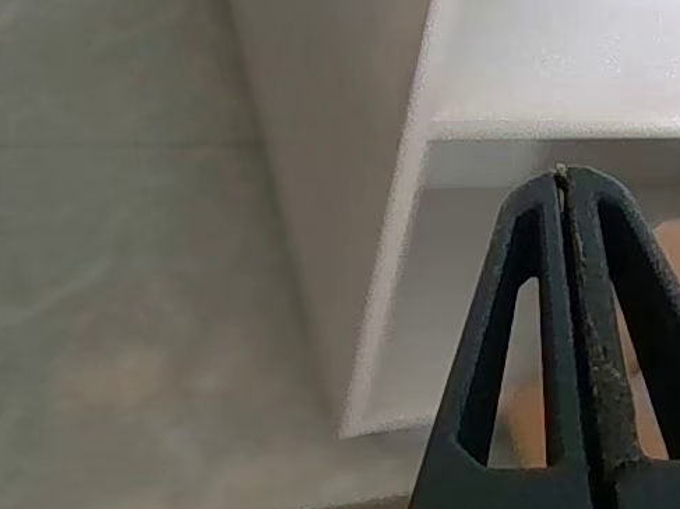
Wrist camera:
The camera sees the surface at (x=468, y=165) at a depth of 43.3 inches.
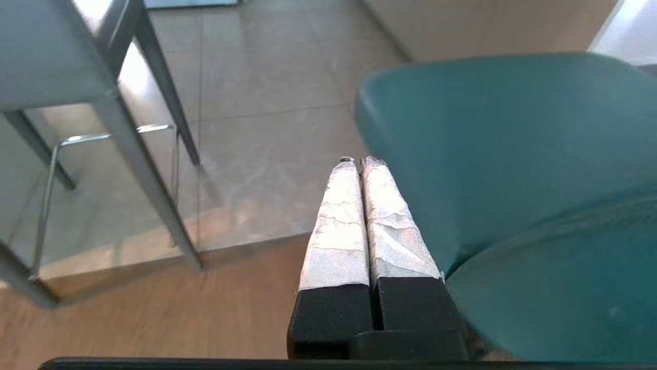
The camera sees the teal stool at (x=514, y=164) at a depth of 13.3 inches.
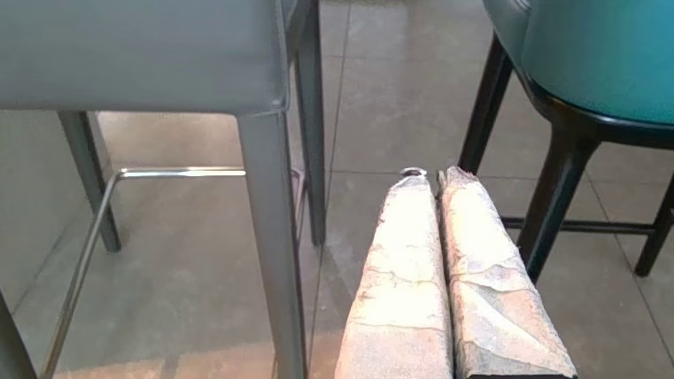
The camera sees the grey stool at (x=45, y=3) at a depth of 17.5 inches.
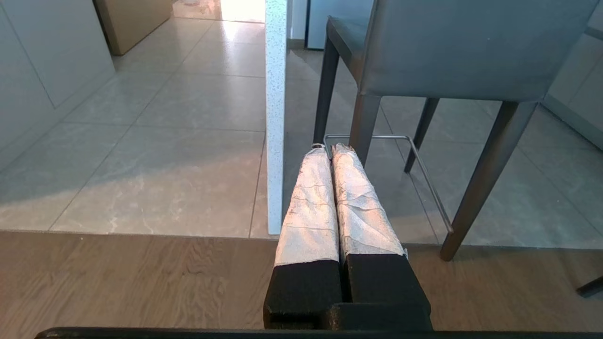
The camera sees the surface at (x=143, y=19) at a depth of 90.5 inches.
